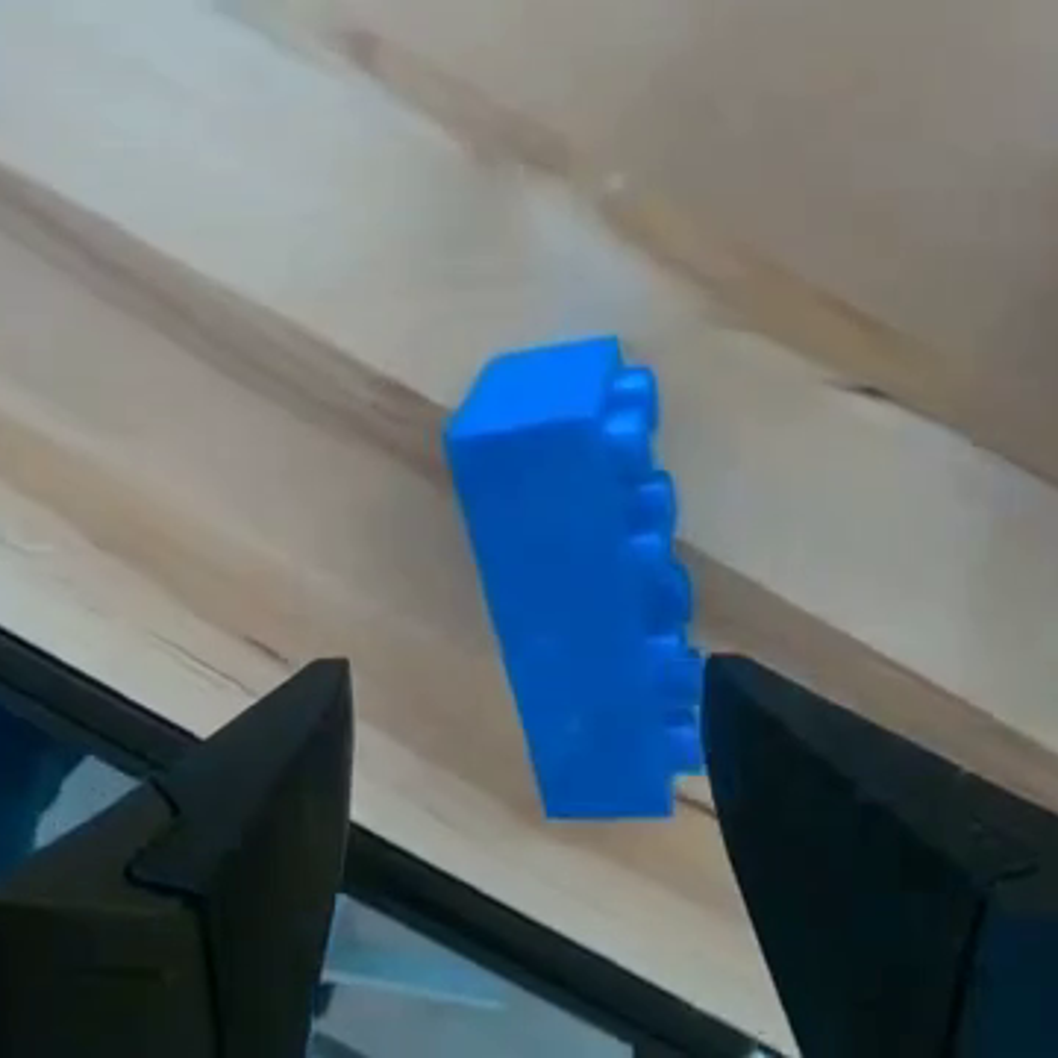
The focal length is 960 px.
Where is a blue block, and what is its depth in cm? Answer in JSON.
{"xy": [562, 486], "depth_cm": 11.8}
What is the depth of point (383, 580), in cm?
16.9
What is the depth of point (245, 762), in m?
0.08
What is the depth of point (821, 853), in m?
0.08
